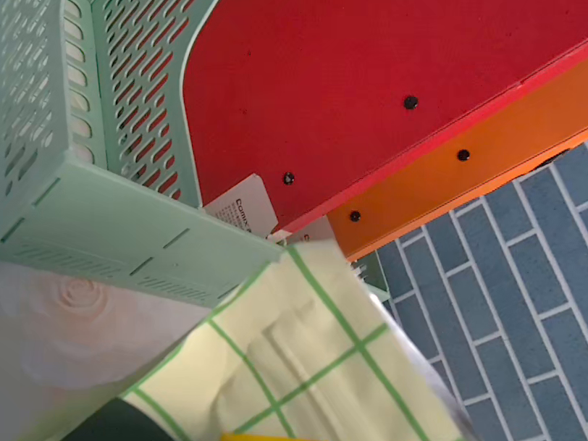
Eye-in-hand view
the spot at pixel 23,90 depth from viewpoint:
282 mm
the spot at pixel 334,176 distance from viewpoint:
315 mm
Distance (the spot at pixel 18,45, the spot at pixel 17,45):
2 mm
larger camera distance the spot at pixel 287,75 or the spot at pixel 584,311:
the spot at pixel 584,311
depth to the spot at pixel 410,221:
378 mm
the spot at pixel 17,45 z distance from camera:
302 mm
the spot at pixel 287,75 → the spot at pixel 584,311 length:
448 mm
